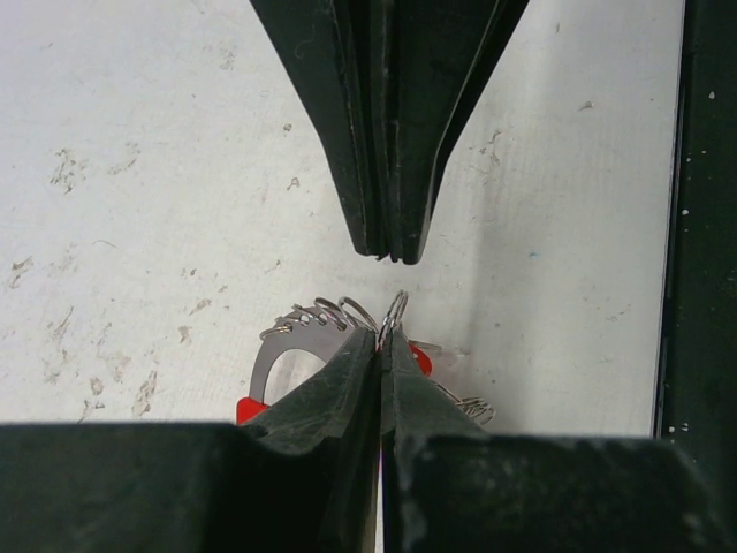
### For this image, determine the depth of pixel x=591, y=316. (in inches) Use a full sentence.
The camera sees pixel x=591, y=316 at a depth of 8 inches.

### What depth does the camera see pixel x=16, y=313 at? (in inches) Use a full sentence.
The depth of pixel x=16, y=313 is 12 inches.

### Distance of pixel x=190, y=145 from the lens? (in inches) Use a full sentence.
Pixel x=190, y=145 lies at roughly 12 inches from the camera.

